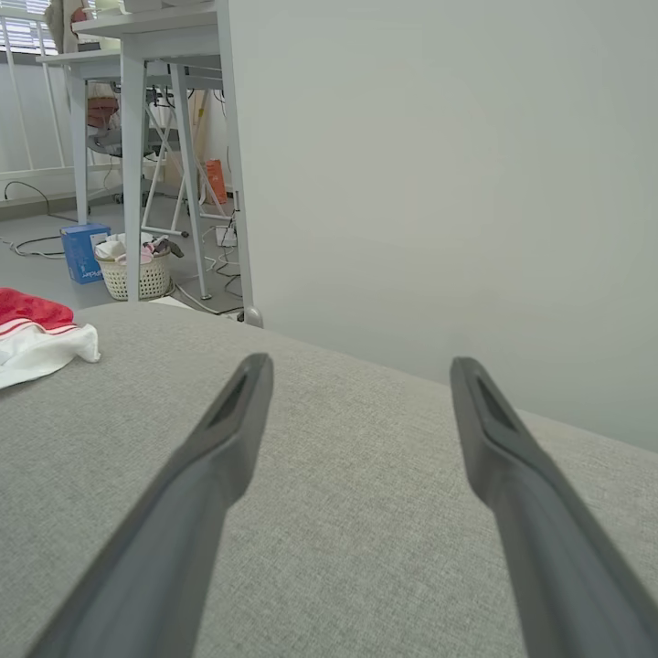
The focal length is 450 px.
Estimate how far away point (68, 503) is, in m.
0.258
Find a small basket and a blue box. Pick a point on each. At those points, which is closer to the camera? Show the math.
Small basket: at (153, 270), depth ~ 148.1 cm
Blue box: at (84, 236), depth ~ 163.5 cm
Comparison: 148.1 < 163.5
Closer to the camera: small basket
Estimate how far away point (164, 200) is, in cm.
285.9
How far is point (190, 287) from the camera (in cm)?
163.0
